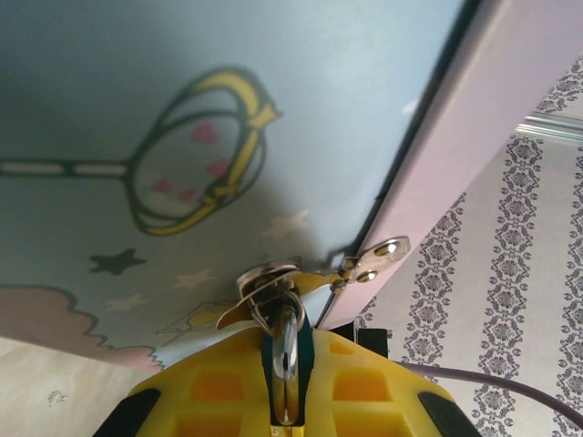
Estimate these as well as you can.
Operator: Depth estimate for the teal padlock at 306,350, please. I need it in meters. Just the number.
Robot: 0.077
Operator: I'm checking: the point at 416,250 further than 0.3 metres from the camera?
Robot: yes
Operator: What's the additional depth of the point at 498,322 compared with the metal hasp at 269,277, in meters? Just the number.
Robot: 0.582
Operator: Find the distance between the point at 244,273 and the camera. I need it in meters. Just the number.
Robot: 0.071
Operator: Work out how far the point at 57,422 is from the camera's viewpoint. I need it in meters. Just the number.
Robot: 0.181
Operator: Depth comparison between the point at 44,384 and the point at 207,281: which is farther?
Robot: point at 44,384
